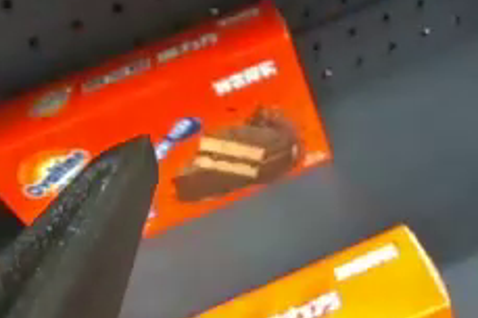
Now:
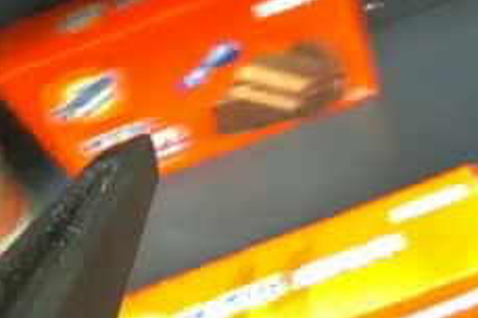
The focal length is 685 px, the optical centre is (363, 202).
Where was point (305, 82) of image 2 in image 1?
[264, 150]
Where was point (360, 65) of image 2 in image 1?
[314, 133]
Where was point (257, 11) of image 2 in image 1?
[217, 88]
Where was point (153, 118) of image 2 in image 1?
hidden
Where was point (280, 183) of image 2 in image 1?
[244, 245]
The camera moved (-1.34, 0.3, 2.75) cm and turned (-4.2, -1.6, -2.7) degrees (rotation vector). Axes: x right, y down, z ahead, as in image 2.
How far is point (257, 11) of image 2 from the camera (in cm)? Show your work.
Match in image 1: (217, 88)
Lens distortion: small
With the camera's turn undone = (217, 88) rotated by (4.2, 1.6, 2.7) degrees = (242, 30)
Parallax in y = 30 - 11 = 19 px
Pixels from centre = 30 - 202 = -172 px
Depth = (focal length · move down - pixels from centre · move ahead) / parallax = (685 · 0.3 - (-172) · 2.75) / 19 = (205.5 - (-473)) / 19 = 678.5 / 19 = 35.7 cm
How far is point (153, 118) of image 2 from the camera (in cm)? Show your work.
Match in image 1: hidden, so can't triangulate
Depth by eye ≈ 37.6 cm
